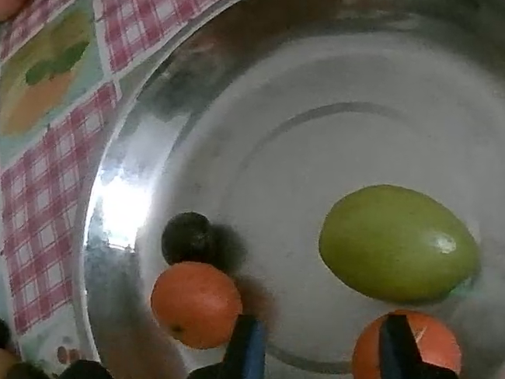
Is the green fruit seen at (390, 242) narrow enough to fit between gripper fingers that open to 2 cm?
[a] Yes
[b] No
-> b
Imagine someone sliding the green fruit seen at (390, 242) over to the orange seen at (196, 302). Right or left, in the image?
[a] left
[b] right
-> a
Is the steel bowl seen at (334, 78) to the left or right of the orange seen at (196, 302) in the image?
[a] right
[b] left
-> a
For the green fruit seen at (390, 242) to reach the steel bowl seen at (334, 78), which vertical direction in the image does it need to move?
[a] up
[b] down
-> a
